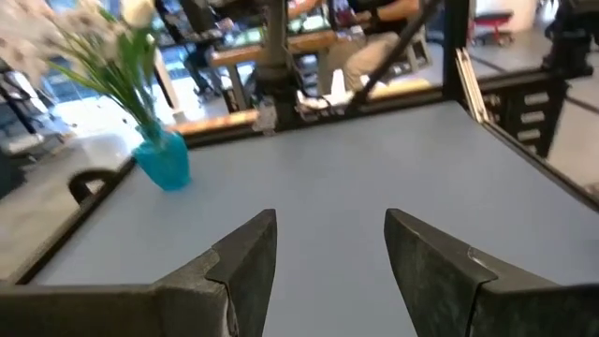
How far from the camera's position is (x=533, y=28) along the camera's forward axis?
3.793 meters

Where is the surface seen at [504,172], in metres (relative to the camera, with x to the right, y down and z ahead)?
(0.285, 0.002, 0.425)

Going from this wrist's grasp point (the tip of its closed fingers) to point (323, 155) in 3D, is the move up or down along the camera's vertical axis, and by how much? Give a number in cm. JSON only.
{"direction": "up", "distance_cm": 4.8}

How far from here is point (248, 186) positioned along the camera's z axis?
52.4cm

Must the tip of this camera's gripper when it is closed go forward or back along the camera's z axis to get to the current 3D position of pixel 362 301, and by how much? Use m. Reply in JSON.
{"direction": "forward", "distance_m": 0.192}

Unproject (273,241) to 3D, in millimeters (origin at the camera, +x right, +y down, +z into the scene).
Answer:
(-9, 23, 97)

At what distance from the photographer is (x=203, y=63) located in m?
3.717

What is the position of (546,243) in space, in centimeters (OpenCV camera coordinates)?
(25.7, 7.7, 31.6)

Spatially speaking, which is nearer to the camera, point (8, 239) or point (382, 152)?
point (382, 152)

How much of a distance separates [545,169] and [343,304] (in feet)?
1.113

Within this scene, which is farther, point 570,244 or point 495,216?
point 495,216

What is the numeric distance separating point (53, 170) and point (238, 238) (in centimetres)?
394.9

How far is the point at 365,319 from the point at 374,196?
0.191 m

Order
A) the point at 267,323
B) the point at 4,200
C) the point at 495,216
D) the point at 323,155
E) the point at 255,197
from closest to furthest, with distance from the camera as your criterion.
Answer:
1. the point at 267,323
2. the point at 495,216
3. the point at 255,197
4. the point at 323,155
5. the point at 4,200

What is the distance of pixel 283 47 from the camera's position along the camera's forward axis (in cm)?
61.2

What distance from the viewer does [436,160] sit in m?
0.482

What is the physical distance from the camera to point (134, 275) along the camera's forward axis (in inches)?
15.57

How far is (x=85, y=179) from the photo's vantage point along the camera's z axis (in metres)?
0.613

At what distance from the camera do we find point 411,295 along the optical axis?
85mm

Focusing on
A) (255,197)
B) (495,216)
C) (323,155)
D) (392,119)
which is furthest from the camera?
(392,119)

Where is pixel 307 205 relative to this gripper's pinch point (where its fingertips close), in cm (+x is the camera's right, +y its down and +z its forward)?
(-0.3, 3.1, 34.0)

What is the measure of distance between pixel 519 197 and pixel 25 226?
3.058 meters

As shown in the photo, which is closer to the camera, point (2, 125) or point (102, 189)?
point (102, 189)

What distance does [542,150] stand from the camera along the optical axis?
27.72 inches

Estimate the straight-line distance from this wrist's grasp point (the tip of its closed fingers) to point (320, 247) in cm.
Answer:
27.5

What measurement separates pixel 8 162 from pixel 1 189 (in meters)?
0.272

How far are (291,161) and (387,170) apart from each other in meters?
0.180
